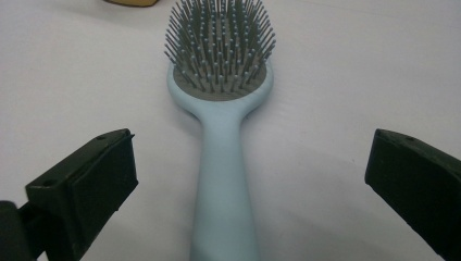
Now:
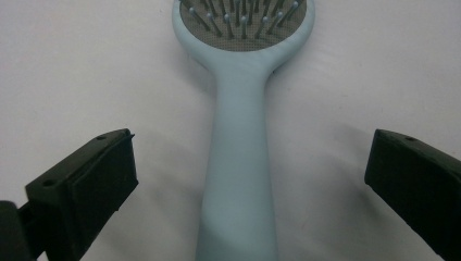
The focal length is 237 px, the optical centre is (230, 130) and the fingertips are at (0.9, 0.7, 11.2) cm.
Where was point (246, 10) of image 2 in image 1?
[222, 73]
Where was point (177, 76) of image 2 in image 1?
[170, 124]
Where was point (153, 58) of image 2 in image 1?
[150, 111]
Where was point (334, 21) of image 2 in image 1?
[289, 81]
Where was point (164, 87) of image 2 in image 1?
[159, 133]
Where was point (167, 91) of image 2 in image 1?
[162, 136]
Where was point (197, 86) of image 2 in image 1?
[186, 131]
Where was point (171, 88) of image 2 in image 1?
[165, 133]
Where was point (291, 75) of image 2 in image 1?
[261, 120]
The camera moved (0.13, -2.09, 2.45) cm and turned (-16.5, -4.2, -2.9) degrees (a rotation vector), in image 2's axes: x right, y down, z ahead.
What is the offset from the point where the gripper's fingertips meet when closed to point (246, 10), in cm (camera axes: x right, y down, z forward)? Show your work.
In image 1: (222, 73)
Lens distortion: small, but the shift is too small to rely on once the turn is undone
Depth by eye ~ 11.0 cm
Right of the camera = (x - centre x) * depth / focal length = (246 - 230) * 11.0 / 237 = 0.7 cm
Down from the camera = (y - centre y) * depth / focal length = (10 - 130) * 11.0 / 237 = -5.6 cm
From the fingertips = (right, down, depth) - fingertips = (0.7, -5.6, 11.0) - (0.9, 0.7, 11.2) = (-0.2, -6.3, -0.2) cm
Between the fingers? no
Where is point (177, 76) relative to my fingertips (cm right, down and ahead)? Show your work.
In image 1: (170, 124)
Lens distortion: small
Without the rotation = (170, 124) rotated by (16.5, 4.2, 2.9) degrees = (188, 51)
Shift in y = 51 - 76 = -25 px
Pixels from centre = 51 - 130 = -79 px
Depth = (focal length * move down - pixels from centre * move ahead) / shift = (237 * (-2.09) - (-79) * 2.45) / (-25) = (-495.33 - (-193.55)) / (-25) = -301.78 / (-25) = 12.1 cm
Right of the camera = (x - centre x) * depth / focal length = (177 - 230) * 12.1 / 237 = -2.7 cm
Down from the camera = (y - centre y) * depth / focal length = (76 - 130) * 12.1 / 237 = -2.8 cm
From the fingertips = (right, down, depth) - fingertips = (-2.7, -2.8, 12.1) - (0.9, 0.7, 11.2) = (-3.6, -3.5, 0.9) cm
Between the fingers? no
